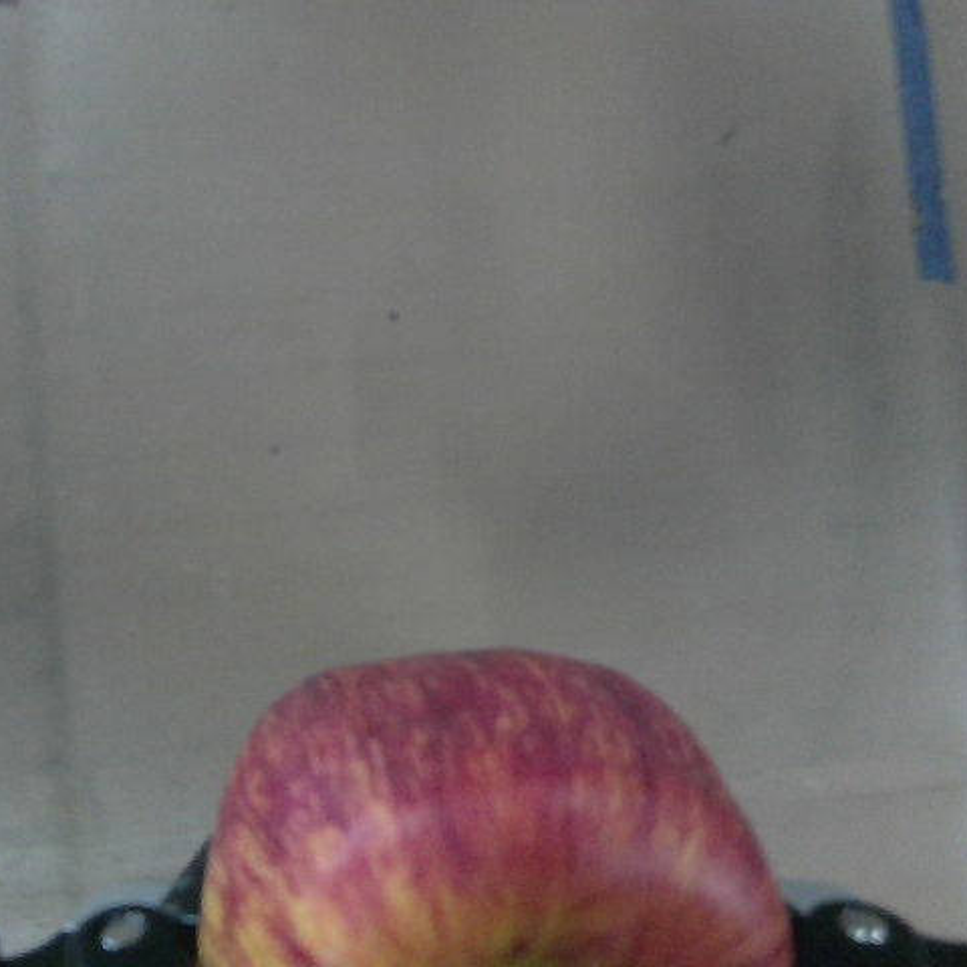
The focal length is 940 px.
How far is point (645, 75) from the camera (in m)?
0.26
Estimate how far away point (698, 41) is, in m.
0.26
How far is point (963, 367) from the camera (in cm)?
25.8
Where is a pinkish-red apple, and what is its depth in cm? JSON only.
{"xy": [466, 806], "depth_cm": 11.4}
